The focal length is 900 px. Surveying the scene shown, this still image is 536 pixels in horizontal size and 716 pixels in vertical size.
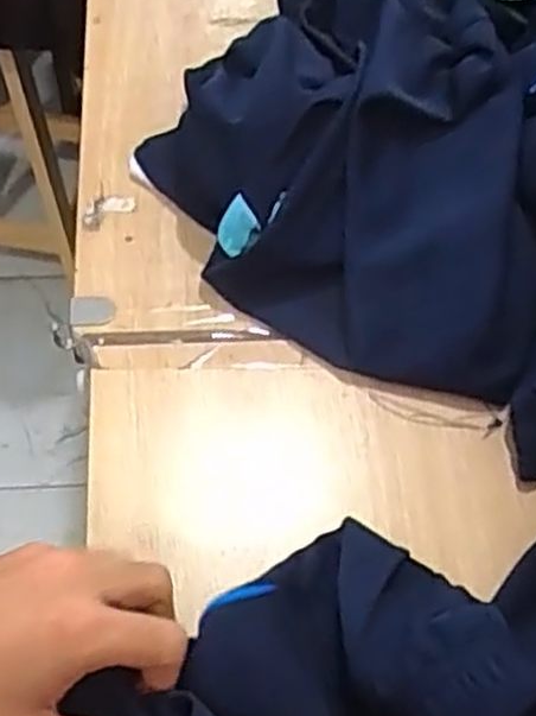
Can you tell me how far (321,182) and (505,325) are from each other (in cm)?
14.6

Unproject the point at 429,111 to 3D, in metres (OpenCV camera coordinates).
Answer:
(0.106, -0.161, 0.599)

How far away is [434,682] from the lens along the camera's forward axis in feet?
1.300

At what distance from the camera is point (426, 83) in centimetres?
60.5

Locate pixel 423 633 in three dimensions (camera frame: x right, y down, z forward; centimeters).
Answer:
(7.2, 12.6, 40.7)

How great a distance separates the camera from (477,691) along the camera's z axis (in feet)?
1.294

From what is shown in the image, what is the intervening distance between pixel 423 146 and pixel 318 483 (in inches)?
9.22

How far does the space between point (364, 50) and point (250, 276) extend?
6.70 inches

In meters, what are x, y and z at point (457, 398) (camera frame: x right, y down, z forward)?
(0.117, 0.025, 0.555)

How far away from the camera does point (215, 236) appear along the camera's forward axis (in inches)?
23.61

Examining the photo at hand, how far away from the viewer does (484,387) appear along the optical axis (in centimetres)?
55.8

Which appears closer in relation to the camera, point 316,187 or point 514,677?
point 514,677

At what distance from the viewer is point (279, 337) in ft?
1.868

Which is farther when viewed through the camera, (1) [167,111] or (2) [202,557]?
(1) [167,111]

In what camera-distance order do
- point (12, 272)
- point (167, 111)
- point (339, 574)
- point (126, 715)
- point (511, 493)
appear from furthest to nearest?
point (12, 272) > point (167, 111) > point (511, 493) > point (339, 574) > point (126, 715)

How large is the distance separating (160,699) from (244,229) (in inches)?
11.63

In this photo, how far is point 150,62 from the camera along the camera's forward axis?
71.7cm

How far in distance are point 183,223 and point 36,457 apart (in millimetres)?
896

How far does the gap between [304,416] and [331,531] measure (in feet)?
0.251

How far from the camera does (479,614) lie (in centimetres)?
43.0

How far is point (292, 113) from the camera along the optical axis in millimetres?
562

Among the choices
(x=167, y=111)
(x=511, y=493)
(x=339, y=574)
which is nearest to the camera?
(x=339, y=574)

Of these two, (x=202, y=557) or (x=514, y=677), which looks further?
(x=202, y=557)
